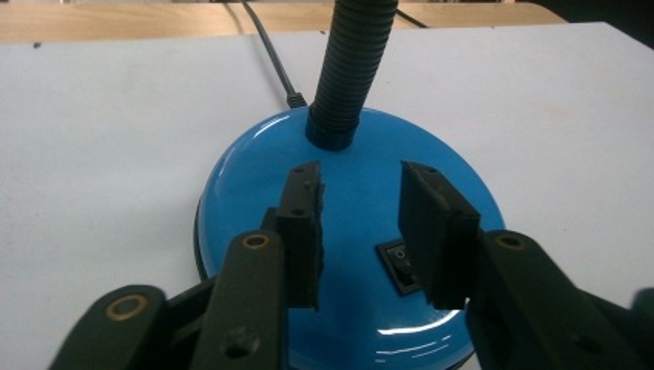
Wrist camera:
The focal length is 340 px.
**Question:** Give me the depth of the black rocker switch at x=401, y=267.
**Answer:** around 4.9 inches

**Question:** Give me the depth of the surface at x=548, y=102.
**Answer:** around 11.0 inches

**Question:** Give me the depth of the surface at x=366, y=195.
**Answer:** around 5.8 inches

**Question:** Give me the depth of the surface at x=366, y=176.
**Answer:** around 6.0 inches

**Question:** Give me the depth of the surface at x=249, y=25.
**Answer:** around 12.0 inches

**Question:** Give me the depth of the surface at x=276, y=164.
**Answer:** around 5.9 inches

